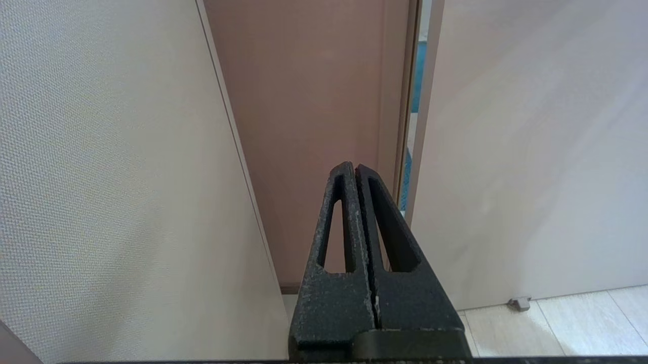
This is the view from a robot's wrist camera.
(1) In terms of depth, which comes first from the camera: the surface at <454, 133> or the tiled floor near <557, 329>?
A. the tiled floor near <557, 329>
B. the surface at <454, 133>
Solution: B. the surface at <454, 133>
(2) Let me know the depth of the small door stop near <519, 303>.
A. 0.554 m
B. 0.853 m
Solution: B. 0.853 m
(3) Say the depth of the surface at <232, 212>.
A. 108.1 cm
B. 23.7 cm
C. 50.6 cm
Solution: C. 50.6 cm
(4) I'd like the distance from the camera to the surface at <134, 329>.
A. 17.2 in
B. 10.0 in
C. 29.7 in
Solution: B. 10.0 in
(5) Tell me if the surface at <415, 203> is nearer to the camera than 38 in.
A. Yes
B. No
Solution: A. Yes
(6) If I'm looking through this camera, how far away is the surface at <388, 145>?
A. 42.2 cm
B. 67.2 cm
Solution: B. 67.2 cm
